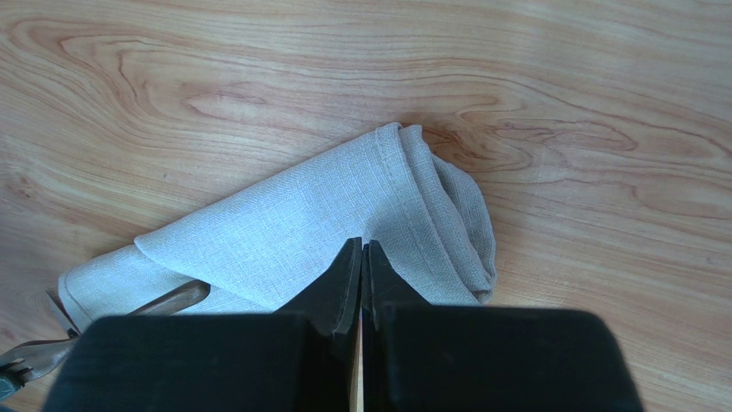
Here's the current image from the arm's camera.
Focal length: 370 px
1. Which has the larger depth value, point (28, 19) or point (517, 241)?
point (28, 19)
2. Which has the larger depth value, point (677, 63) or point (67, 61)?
point (67, 61)
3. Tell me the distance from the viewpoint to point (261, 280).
191 millimetres
